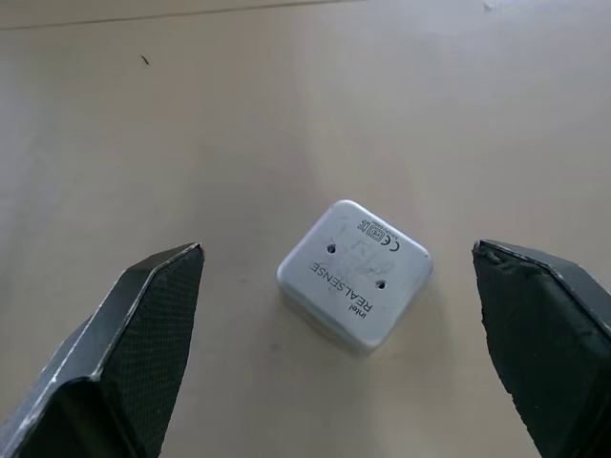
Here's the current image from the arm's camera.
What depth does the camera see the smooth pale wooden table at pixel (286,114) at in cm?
approx. 17.9 centimetres
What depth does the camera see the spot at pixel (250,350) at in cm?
approx. 12.2 centimetres
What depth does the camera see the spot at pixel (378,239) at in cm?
approx. 13.0 centimetres
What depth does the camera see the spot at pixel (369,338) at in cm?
approx. 11.6 centimetres
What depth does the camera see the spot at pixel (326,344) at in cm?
approx. 12.6 centimetres
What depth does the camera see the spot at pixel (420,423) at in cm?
approx. 11.0 centimetres
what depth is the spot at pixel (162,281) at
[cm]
approx. 7.6 centimetres
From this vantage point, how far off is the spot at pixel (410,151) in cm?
approx. 16.7 centimetres
